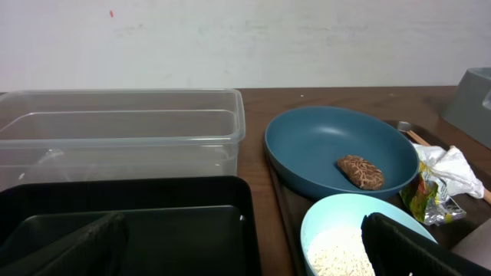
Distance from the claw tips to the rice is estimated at 18 cm.
